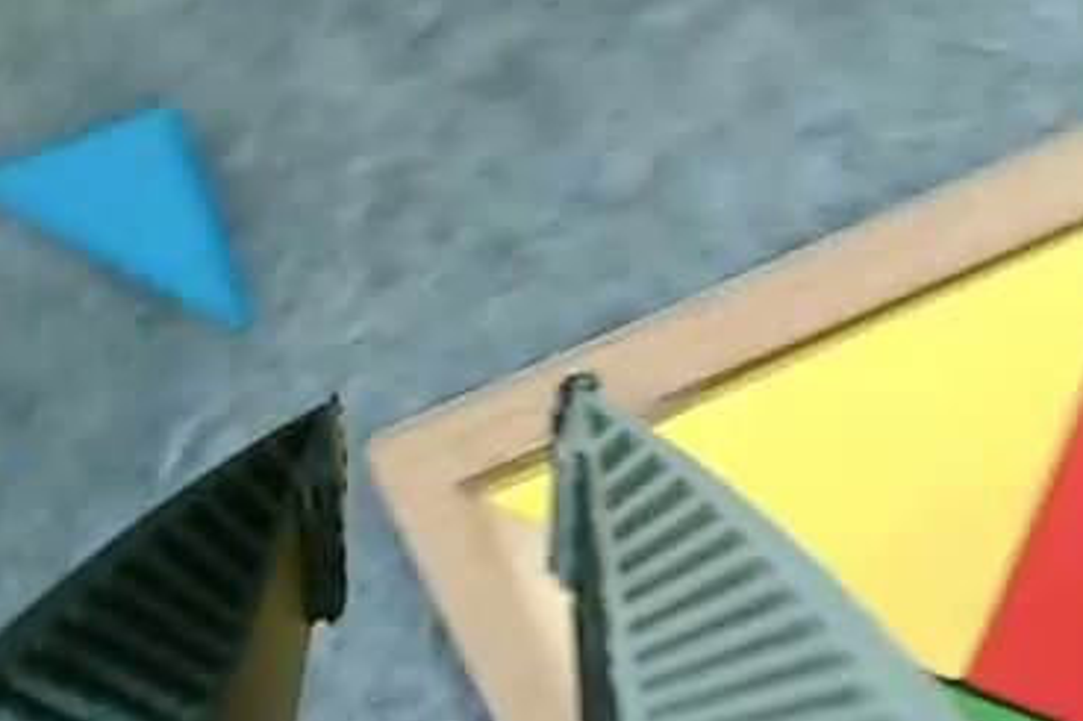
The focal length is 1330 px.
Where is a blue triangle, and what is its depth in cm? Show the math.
Position in the image: (119, 192)
Endpoints: (103, 264), (183, 119)
Size in pixels = √((183 - 103)² + (264 - 119)²) = 166 px
True size ≈ 2.4 cm
Distance from the camera = focal length × true size / size in pixels = 1330 × 2.4 / 166 = 19.2 cm
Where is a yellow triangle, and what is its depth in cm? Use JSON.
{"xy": [899, 442], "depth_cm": 17.9}
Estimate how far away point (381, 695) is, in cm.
20.6
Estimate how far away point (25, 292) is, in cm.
20.8
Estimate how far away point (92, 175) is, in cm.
19.4
